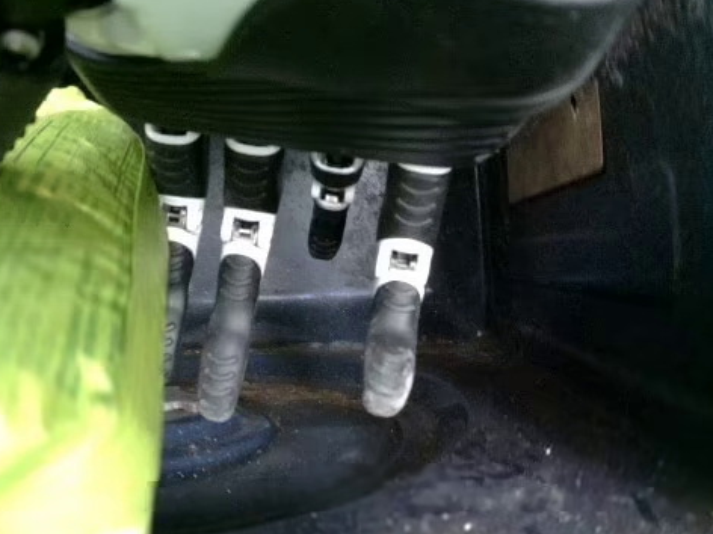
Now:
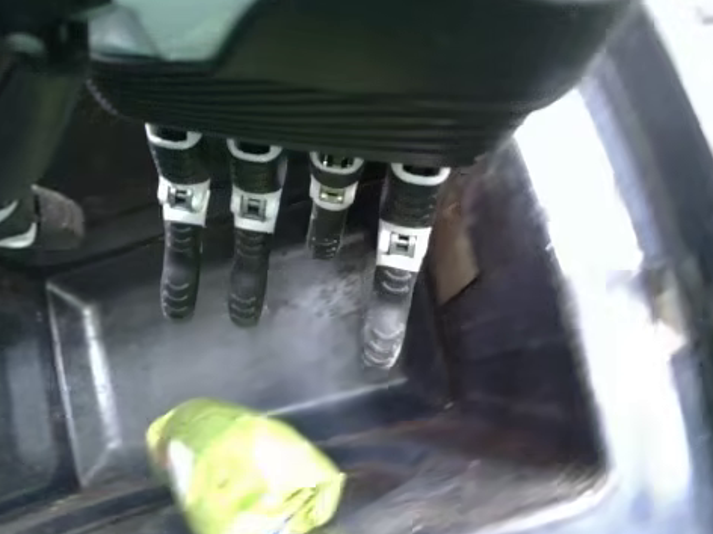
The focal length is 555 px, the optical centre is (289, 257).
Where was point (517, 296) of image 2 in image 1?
[687, 207]
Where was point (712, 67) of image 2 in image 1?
out of view
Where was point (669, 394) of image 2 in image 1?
out of view
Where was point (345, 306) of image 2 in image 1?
[375, 184]
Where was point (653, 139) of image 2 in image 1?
out of view
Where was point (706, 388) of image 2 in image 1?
out of view
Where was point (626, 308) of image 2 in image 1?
out of view
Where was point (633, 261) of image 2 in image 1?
out of view
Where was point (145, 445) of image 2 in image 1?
hidden
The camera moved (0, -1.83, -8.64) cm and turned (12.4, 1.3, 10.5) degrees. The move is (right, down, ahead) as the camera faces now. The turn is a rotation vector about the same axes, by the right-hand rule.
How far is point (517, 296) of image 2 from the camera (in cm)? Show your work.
Same point in image 1: (687, 207)
Lens distortion: too large to triangulate
Depth by eye ≈ 19.1 cm
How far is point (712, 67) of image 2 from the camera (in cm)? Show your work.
Same point in image 1: out of view, so can't triangulate
Depth by eye ≈ 12.0 cm
